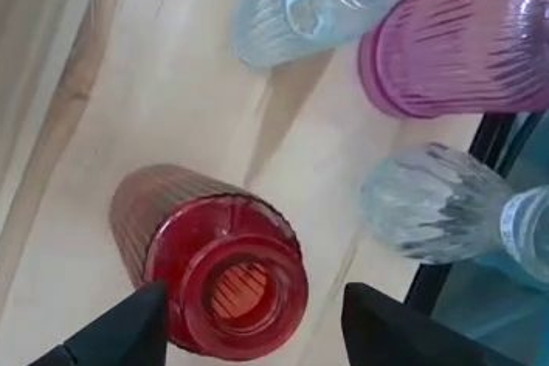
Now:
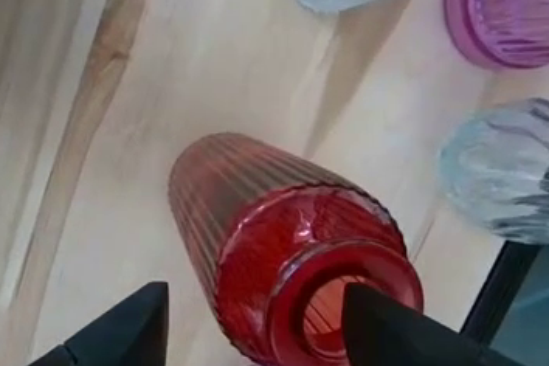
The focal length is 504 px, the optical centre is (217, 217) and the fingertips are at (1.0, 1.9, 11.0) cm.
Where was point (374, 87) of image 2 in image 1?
[303, 132]
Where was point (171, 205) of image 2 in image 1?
[111, 223]
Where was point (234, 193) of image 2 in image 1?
[164, 204]
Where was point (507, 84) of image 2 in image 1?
[412, 131]
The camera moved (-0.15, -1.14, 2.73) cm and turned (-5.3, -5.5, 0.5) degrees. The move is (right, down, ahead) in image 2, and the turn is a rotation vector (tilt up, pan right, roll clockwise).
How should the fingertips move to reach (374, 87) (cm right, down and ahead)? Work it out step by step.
Same point in image 1: (303, 132)
Lens distortion: small
Without the rotation = (303, 132) rotated by (5.3, 5.5, -0.5) degrees = (355, 80)
Shift in x = 355 - 374 = -19 px
Pixels from centre = 355 - 217 = 138 px
Depth = (focal length × move right - pixels from centre × move ahead) / shift = (504 × (-0.15) - 138 × 2.73) / (-19) = (-75.6 - 376.74) / (-19) = -452.34 / (-19) = 23.8 cm
Right of the camera = (x - centre x) × depth / focal length = (374 - 217) × 23.8 / 504 = 7.4 cm
Down from the camera = (y - centre y) × depth / focal length = (87 - 217) × 23.8 / 504 = -6.1 cm
Offset = (right, down, depth) - fingertips = (7.4, -6.1, 23.8) - (1.0, 1.9, 11.0) = (6.4, -8.0, 12.8) cm
Is that point where the fingertips would close? no
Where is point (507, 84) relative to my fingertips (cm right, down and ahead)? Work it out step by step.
Same point in image 1: (412, 131)
Lens distortion: small
Without the rotation = (412, 131) rotated by (5.3, 5.5, -0.5) degrees = (474, 75)
Shift in x = 474 - 507 = -33 px
Pixels from centre = 474 - 217 = 257 px
Depth = (focal length × move right - pixels from centre × move ahead) / shift = (504 × (-0.15) - 257 × 2.73) / (-33) = (-75.6 - 701.61) / (-33) = -777.21 / (-33) = 23.6 cm
Right of the camera = (x - centre x) × depth / focal length = (507 - 217) × 23.6 / 504 = 13.6 cm
Down from the camera = (y - centre y) × depth / focal length = (84 - 217) × 23.6 / 504 = -6.2 cm
Offset = (right, down, depth) - fingertips = (13.6, -6.2, 23.6) - (1.0, 1.9, 11.0) = (12.6, -8.1, 12.6) cm
Is that point where the fingertips would close? no
